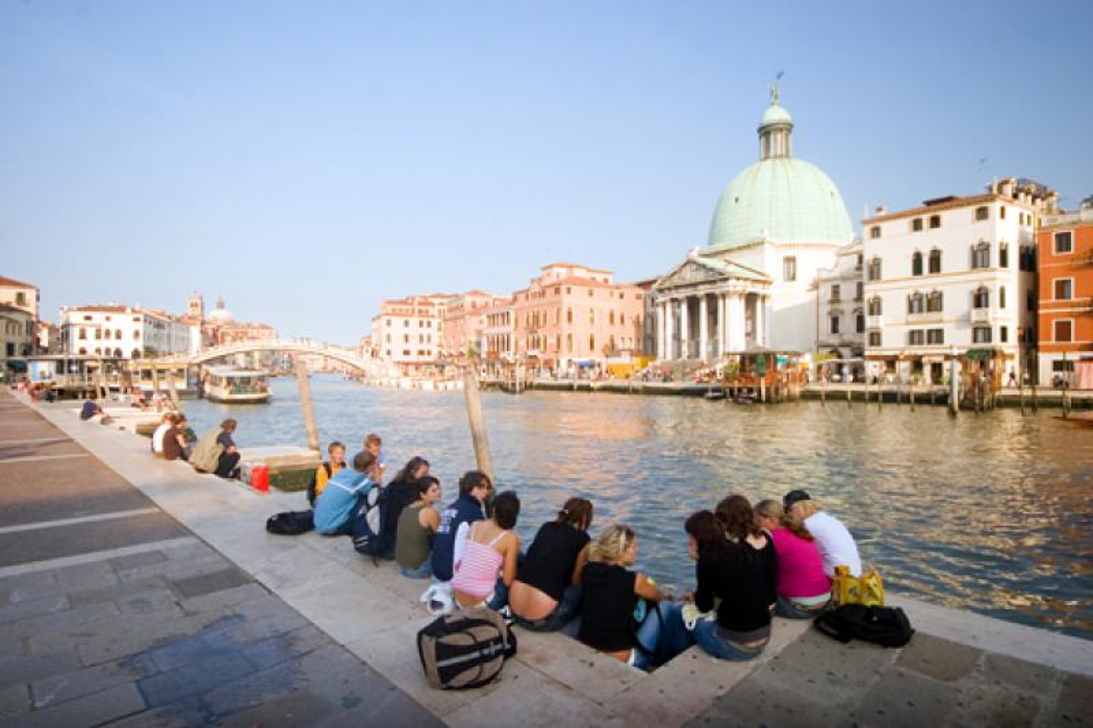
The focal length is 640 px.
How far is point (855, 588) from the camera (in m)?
4.410
